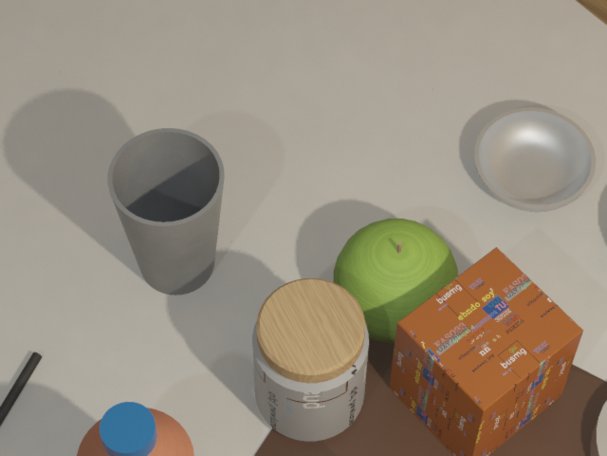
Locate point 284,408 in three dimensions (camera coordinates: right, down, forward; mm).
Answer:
(-12, 111, 965)

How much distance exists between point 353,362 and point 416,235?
10.8 centimetres

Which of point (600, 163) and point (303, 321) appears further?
point (600, 163)

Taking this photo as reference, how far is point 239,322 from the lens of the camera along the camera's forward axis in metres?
1.050

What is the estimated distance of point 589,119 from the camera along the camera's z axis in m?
1.137

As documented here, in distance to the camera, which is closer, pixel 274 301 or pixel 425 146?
pixel 274 301

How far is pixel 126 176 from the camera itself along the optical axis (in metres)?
1.008

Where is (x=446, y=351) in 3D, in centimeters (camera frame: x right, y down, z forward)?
(8.5, 7.4, 93.4)

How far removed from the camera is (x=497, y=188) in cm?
109.6

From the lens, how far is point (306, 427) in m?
0.980

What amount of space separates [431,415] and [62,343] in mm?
250

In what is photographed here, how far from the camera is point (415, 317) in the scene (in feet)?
3.101

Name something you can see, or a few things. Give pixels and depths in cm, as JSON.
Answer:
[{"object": "box", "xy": [483, 356], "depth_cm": 93.2}, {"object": "jar", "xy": [310, 359], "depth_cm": 92.5}]

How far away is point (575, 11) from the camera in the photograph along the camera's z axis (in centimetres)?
118.8

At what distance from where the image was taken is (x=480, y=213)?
1095 mm

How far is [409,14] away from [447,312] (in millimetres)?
319

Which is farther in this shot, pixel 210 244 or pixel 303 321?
pixel 210 244

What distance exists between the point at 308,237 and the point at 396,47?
0.178m
